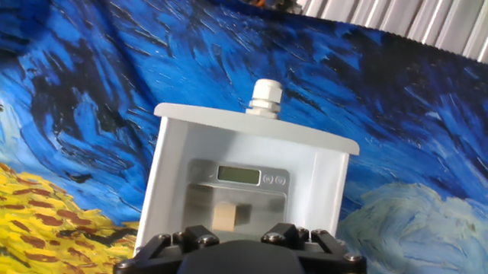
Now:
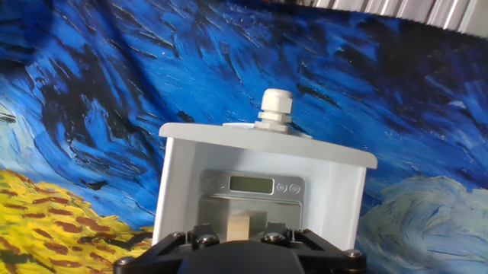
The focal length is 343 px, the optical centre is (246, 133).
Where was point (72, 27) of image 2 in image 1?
[68, 21]
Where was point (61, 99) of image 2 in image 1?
[52, 90]
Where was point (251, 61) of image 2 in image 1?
[242, 64]
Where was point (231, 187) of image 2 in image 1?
[219, 177]
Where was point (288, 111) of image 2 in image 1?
[278, 101]
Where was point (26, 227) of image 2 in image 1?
[3, 219]
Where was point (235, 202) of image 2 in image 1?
[222, 192]
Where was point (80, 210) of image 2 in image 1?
[62, 203]
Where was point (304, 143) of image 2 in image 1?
[293, 128]
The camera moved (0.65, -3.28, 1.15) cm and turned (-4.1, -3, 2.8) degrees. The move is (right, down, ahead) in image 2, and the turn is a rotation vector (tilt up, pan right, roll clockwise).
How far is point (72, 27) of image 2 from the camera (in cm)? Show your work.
In image 1: (68, 21)
Lens distortion: small
Corrected for the turn = (68, 21) rotated by (4.1, 3, -2.8) degrees = (80, 5)
Shift in y = 5 - 27 = -22 px
Pixels from centre = 5 - 133 = -128 px
Depth = (focal length · move down - pixels from centre · move ahead) / shift = (343 · (-3.28) - (-128) · 1.15) / (-22) = (-1125.04 - (-147.2)) / (-22) = -977.84 / (-22) = 44.4 cm
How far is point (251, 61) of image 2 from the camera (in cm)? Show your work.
In image 1: (242, 64)
Lens distortion: small
Corrected for the turn = (242, 64) rotated by (4.1, 3, -2.8) degrees = (256, 38)
Shift in y = 38 - 61 = -23 px
Pixels from centre = 38 - 133 = -95 px
Depth = (focal length · move down - pixels from centre · move ahead) / shift = (343 · (-3.28) - (-95) · 1.15) / (-23) = (-1125.04 - (-109.25)) / (-23) = -1015.79 / (-23) = 44.2 cm
